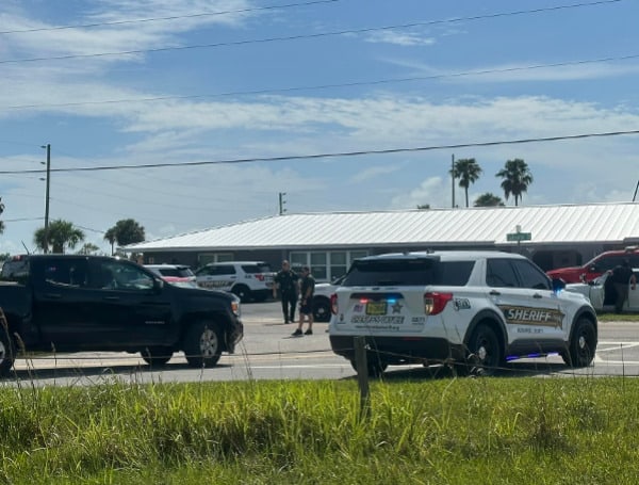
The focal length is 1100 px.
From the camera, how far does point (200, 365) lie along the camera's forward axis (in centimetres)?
1783

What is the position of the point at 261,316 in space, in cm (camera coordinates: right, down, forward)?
(-197, 250, 3738)

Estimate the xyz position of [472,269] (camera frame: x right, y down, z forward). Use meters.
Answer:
(2.05, 0.36, 14.73)

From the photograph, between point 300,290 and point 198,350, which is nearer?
point 198,350

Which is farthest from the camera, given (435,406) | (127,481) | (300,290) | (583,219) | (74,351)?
(583,219)

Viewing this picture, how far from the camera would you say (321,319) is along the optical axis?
32.1 m

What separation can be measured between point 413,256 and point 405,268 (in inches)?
8.2

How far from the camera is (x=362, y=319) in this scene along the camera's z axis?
1450cm

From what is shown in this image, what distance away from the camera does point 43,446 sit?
28.6 feet

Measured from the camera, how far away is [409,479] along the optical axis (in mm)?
7305

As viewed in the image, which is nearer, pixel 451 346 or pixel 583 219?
pixel 451 346

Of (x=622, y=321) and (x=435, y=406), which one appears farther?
(x=622, y=321)

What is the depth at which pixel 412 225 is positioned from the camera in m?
58.4

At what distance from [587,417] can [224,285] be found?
3813cm

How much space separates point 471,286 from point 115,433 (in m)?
7.12

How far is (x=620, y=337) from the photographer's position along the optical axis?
23328 millimetres

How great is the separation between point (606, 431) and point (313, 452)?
2.63m

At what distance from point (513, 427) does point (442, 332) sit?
5314 millimetres

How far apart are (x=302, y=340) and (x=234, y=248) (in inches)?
1353

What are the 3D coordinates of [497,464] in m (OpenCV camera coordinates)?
(1.27, 1.58, 7.82)

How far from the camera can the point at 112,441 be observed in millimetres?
8258

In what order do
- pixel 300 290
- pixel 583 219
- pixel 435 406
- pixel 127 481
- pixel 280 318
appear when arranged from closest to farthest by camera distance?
pixel 127 481 < pixel 435 406 < pixel 300 290 < pixel 280 318 < pixel 583 219

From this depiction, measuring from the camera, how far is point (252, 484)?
7270 mm
